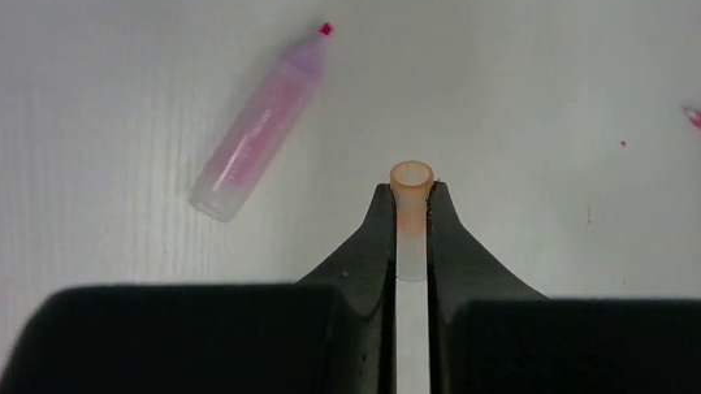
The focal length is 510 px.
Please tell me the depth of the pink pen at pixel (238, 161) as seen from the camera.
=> ~23.2 cm
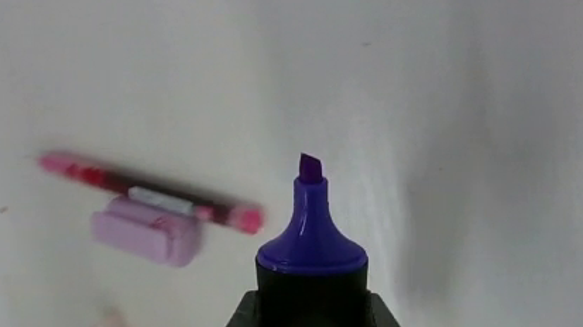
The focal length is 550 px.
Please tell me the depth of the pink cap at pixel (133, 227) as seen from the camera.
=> ~23.0 cm
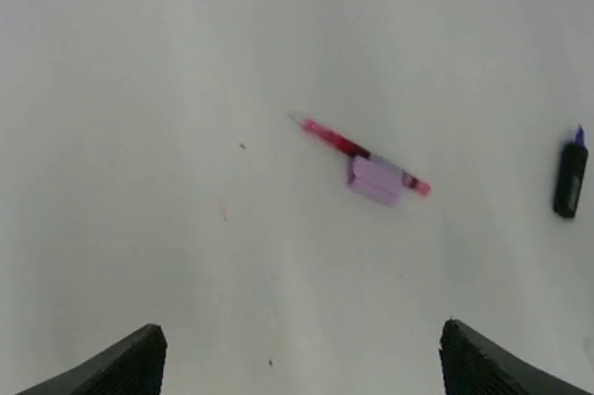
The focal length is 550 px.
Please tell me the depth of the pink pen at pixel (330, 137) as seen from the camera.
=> ~38.2 cm
